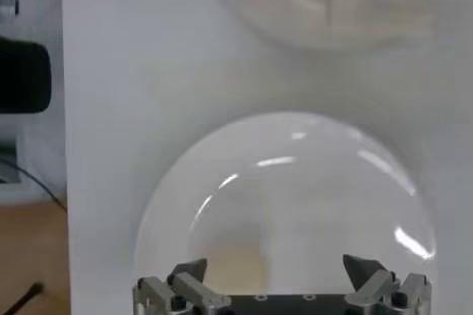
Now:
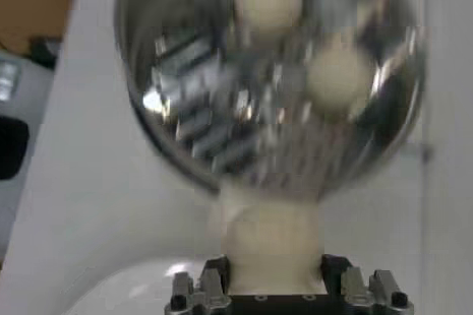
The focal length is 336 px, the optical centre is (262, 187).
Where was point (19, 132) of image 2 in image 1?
[38, 55]
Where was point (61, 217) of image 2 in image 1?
[117, 90]
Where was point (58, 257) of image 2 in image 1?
[126, 138]
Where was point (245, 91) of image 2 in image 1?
out of view
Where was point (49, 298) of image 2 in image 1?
[129, 187]
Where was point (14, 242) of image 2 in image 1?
[71, 127]
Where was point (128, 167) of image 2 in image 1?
[183, 13]
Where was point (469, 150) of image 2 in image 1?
out of view
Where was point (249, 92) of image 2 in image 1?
out of view
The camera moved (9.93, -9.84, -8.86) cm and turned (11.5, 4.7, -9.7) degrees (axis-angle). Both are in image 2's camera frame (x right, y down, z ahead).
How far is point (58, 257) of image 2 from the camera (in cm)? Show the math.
Same point in image 1: (126, 138)
Lens distortion: small
With the camera's turn undone = (126, 138) rotated by (-11.5, -4.7, 9.7) degrees = (100, 180)
Disparity in y = 180 − 257 = -77 px
Pixels from centre = 180 − 187 = -7 px
Depth = (focal length × move down − pixels from centre × move ahead) ÷ disparity = (336 × (-9.84) − (-7) × (-8.86)) ÷ (-77) = (-3306.24 − 62.02) ÷ (-77) = -3368.26 ÷ (-77) = 43.7 cm
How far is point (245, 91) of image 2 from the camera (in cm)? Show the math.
Same point in image 1: out of view, so can't triangulate
Estimated depth ≈ 36.5 cm
